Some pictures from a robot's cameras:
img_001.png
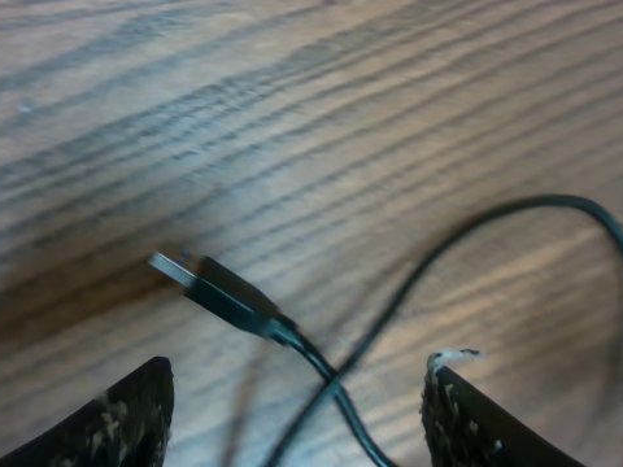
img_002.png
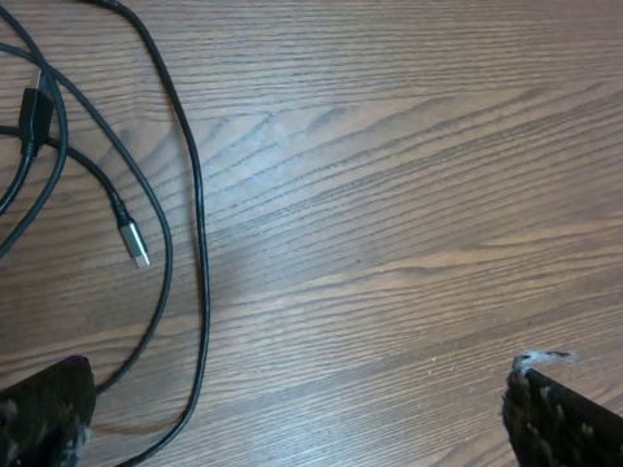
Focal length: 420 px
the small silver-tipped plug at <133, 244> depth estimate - 25.9 centimetres
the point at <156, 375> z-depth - 27.2 centimetres
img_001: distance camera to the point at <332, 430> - 14.9 centimetres
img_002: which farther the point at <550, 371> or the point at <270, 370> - the point at <550, 371>
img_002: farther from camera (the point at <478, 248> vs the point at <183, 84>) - the point at <478, 248>
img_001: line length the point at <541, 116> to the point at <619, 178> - 5.5 centimetres
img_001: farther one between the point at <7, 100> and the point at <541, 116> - the point at <541, 116>
